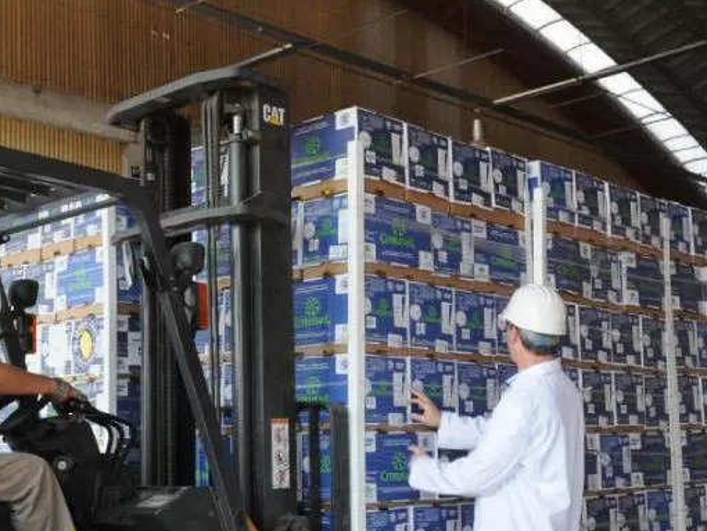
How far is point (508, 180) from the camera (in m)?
5.777
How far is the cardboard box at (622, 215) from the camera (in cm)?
666.4
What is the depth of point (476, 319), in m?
5.469
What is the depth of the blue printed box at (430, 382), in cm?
520.3
